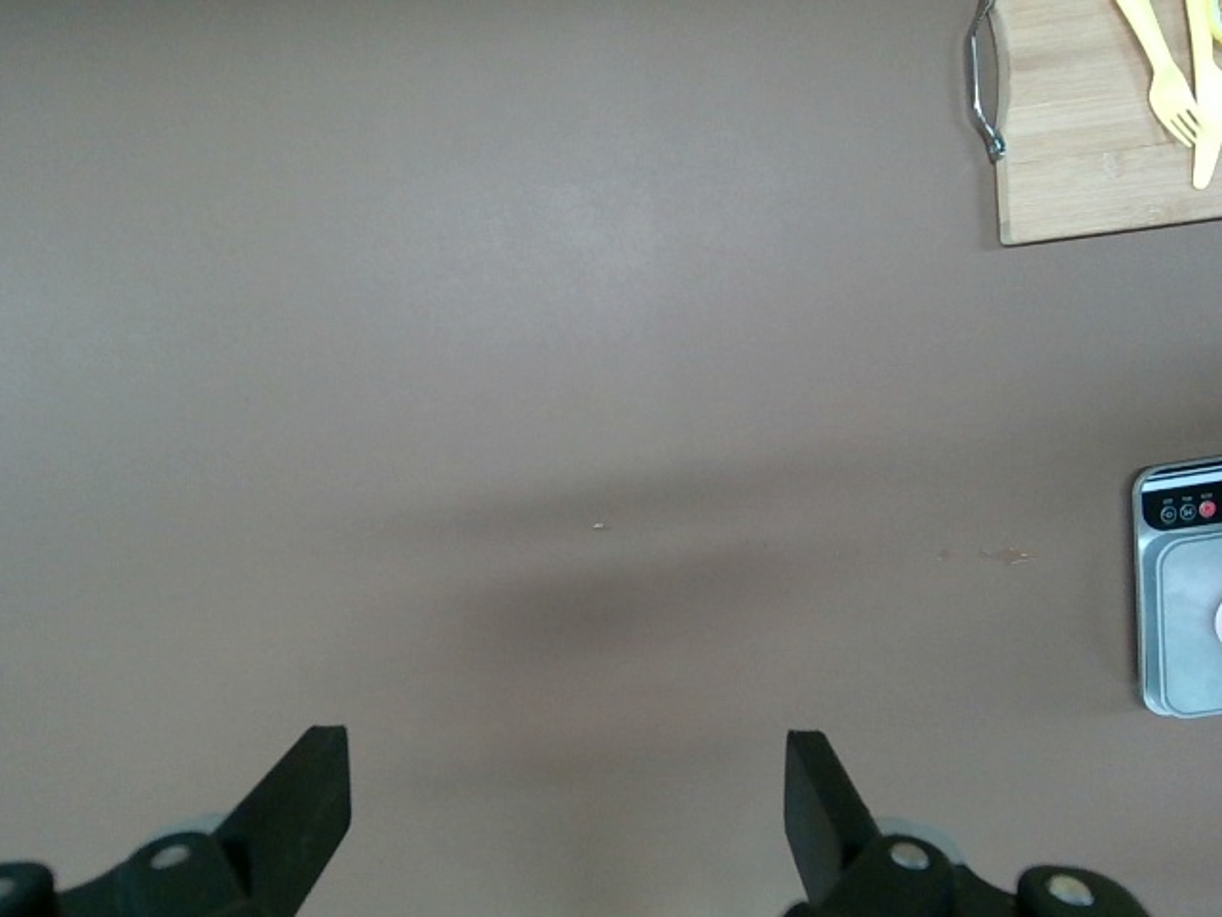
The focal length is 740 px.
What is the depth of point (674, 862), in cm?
61.9
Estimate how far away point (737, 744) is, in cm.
60.1
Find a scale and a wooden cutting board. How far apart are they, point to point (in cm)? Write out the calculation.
Scale: at (1177, 497), depth ~ 54.9 cm
Wooden cutting board: at (1093, 167), depth ~ 51.8 cm
Difference across the image ~ 24.9 cm
Depth difference = 54.9 - 51.8 = 3.1 cm
Distance = sqrt(difference across the image**2 + depth difference**2) = sqrt(24.9**2 + 3.1**2) = 25.1 cm
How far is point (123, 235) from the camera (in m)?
0.530
